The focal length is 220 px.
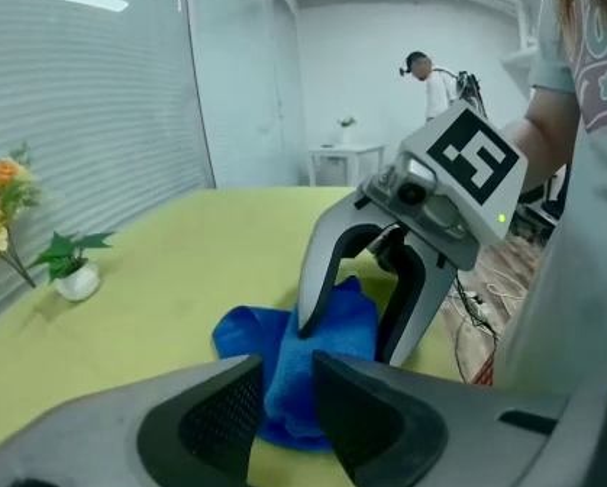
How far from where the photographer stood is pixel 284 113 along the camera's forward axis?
171.3 centimetres

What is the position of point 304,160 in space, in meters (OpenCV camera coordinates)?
(0.028, -0.998, 2.527)

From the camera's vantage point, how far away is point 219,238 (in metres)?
0.351

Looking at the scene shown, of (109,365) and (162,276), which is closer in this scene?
(109,365)

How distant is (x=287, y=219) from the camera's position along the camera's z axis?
406 millimetres

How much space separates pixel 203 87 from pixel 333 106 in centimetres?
215.6

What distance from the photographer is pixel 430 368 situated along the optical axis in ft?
0.477

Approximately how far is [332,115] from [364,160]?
2.239 feet

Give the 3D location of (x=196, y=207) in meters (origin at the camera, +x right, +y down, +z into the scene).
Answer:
(-0.268, -0.091, 0.506)

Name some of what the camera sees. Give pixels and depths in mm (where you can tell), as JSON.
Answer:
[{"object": "towel", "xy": [247, 331], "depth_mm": 177}, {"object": "little white pot", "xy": [74, 281]}]

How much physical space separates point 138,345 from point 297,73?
9.170 feet

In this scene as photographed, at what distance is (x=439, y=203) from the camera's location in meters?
0.141

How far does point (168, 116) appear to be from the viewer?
21.39 inches

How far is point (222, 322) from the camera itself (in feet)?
0.600

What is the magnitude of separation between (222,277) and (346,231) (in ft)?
0.569

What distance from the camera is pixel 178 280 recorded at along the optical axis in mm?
251

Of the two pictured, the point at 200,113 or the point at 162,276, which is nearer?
the point at 162,276

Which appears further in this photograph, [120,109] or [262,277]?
[120,109]
